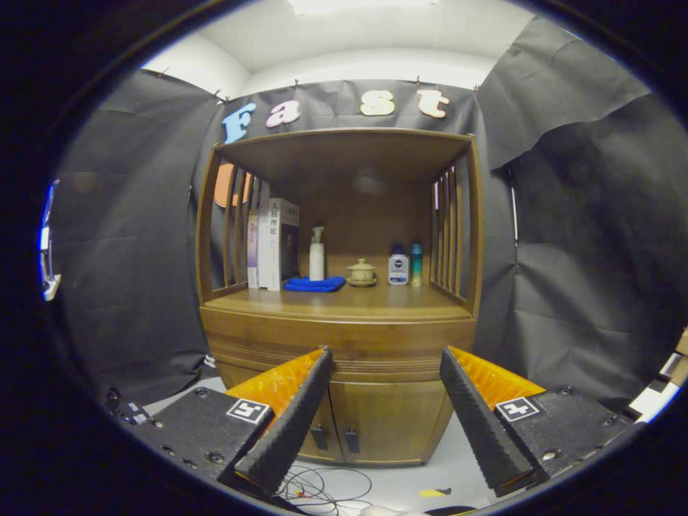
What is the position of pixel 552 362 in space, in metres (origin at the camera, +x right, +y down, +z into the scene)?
(0.696, 0.426, 0.463)

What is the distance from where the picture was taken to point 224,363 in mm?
420

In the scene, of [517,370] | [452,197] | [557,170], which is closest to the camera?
[452,197]

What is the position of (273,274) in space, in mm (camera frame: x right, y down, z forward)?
(-190, 50, 596)

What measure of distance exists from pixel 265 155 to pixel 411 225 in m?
0.495

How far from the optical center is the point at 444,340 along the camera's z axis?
35.1 cm

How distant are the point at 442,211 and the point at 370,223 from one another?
23.6cm

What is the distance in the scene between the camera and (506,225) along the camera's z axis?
0.868m

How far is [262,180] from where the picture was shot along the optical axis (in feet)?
2.266

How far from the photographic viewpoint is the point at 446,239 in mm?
530

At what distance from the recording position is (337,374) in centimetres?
38.3

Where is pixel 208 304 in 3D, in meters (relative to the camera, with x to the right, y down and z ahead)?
(-0.300, 0.111, 0.426)

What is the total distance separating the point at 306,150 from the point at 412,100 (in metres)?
1.044

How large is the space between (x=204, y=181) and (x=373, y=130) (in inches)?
14.68

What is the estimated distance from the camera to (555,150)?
0.509 meters

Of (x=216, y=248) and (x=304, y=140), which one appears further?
(x=216, y=248)

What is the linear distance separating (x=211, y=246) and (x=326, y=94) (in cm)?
124.5

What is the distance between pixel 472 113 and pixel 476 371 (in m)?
1.471

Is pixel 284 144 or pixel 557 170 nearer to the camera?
pixel 284 144

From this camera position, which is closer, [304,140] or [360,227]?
[304,140]

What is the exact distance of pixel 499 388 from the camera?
0.072 meters

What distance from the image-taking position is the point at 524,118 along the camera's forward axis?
0.517m

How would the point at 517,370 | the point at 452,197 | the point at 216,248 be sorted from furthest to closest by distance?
the point at 216,248
the point at 517,370
the point at 452,197
